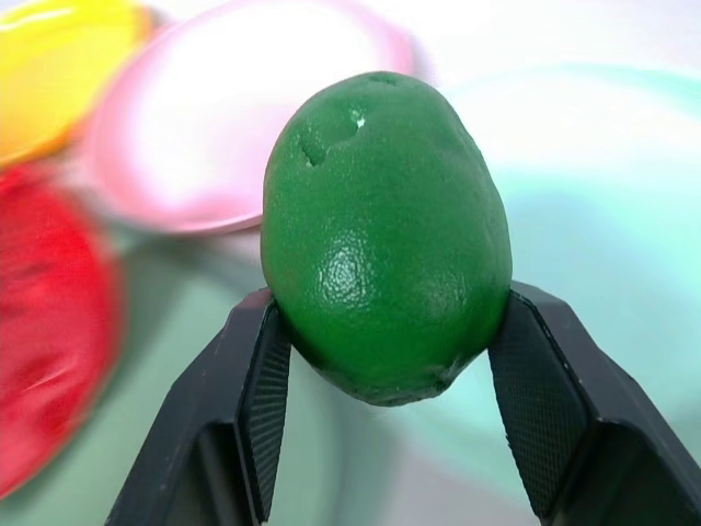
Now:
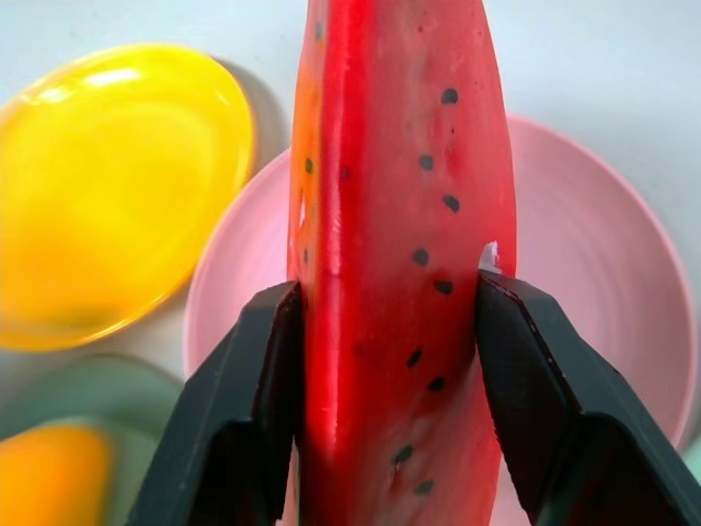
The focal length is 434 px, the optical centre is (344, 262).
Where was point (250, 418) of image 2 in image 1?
on the gripper
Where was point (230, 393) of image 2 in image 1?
on the gripper
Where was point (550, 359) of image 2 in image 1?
on the gripper
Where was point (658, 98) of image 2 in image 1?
out of view
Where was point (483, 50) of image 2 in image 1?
out of view
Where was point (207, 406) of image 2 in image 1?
on the gripper
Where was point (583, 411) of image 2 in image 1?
on the gripper
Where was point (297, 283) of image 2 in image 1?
on the gripper
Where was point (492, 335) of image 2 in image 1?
on the gripper
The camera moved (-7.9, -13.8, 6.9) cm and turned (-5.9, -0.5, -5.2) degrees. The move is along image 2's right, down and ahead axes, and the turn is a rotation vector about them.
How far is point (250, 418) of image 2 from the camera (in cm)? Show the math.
Match in image 1: it moves with the camera, so can't triangulate
Estimated depth ≈ 5.9 cm
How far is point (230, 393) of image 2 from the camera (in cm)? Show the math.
Match in image 1: it moves with the camera, so can't triangulate
Estimated depth ≈ 6.2 cm
